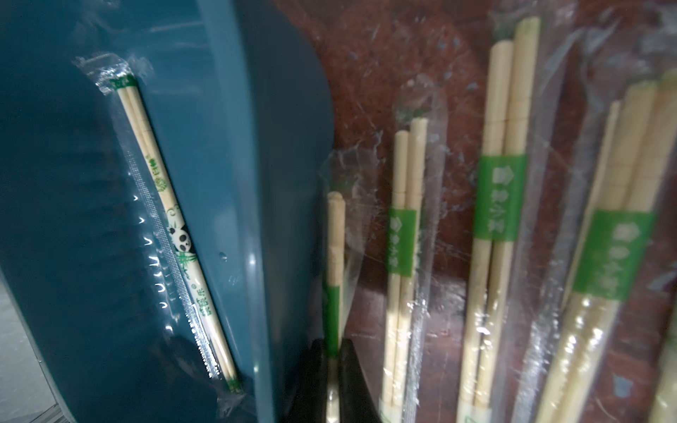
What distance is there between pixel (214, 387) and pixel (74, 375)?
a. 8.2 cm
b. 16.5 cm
a
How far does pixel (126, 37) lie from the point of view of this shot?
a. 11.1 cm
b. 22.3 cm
a
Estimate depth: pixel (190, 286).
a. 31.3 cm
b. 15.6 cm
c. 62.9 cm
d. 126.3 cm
b
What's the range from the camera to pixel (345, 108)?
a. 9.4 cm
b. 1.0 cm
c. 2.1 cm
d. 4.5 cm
a
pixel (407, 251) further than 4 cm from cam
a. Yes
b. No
a
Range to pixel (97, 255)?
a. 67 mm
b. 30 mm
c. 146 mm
c
